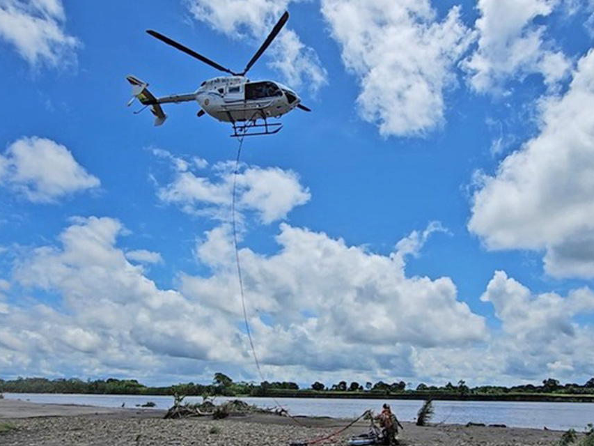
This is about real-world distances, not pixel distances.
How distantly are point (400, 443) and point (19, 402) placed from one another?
51.4m

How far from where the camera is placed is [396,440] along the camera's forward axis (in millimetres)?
22069

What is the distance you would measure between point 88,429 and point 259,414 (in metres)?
13.7

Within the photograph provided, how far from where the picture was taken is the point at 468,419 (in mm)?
50024

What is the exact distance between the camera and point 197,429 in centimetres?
2746

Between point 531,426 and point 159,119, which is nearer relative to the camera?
point 159,119

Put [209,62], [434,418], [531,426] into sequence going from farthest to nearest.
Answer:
[434,418] → [531,426] → [209,62]

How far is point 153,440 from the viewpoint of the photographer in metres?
23.1

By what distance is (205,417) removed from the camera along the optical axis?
36.6 m

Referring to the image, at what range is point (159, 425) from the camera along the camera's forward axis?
3013 cm

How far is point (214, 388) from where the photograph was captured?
223 feet

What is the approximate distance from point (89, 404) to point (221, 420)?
40640 millimetres

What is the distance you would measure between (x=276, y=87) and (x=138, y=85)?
775cm

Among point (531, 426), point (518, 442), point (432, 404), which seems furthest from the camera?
point (531, 426)

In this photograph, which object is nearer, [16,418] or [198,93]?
[198,93]

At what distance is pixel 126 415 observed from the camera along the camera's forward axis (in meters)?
40.1

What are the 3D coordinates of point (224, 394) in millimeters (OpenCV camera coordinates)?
(-8671, 20542, 79259)

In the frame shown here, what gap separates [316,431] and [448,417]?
87.6 feet

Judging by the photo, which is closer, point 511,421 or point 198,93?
point 198,93

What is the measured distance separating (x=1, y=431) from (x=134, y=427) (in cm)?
526

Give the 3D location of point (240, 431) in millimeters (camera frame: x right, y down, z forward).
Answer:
(-2297, 8506, 26955)

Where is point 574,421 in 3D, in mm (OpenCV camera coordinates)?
(21161, 15170, 49051)

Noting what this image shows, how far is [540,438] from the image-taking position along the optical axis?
24817 millimetres
